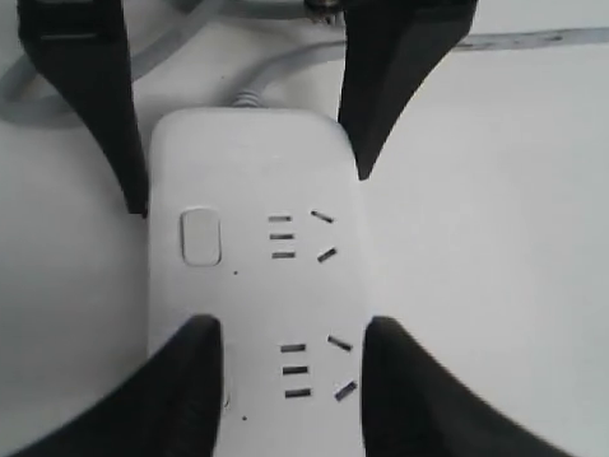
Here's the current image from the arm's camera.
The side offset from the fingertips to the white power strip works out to 9 mm left.
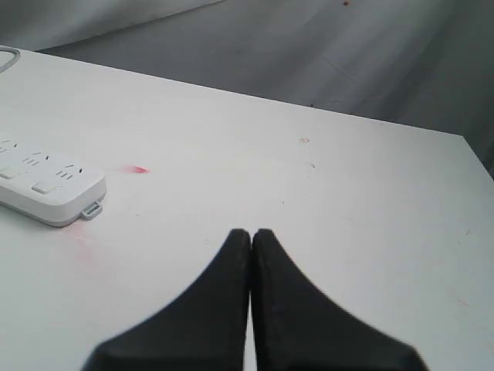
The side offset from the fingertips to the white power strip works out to 185 mm left.
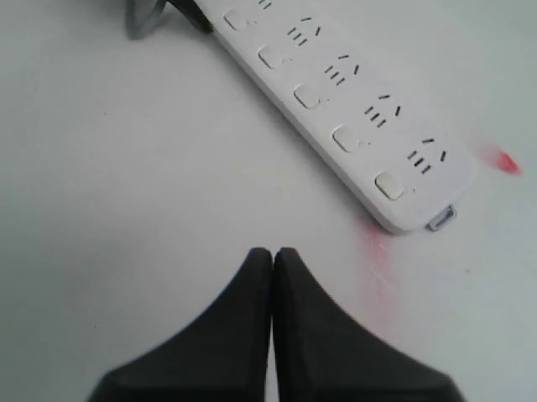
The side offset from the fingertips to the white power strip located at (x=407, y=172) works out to 91 mm right.
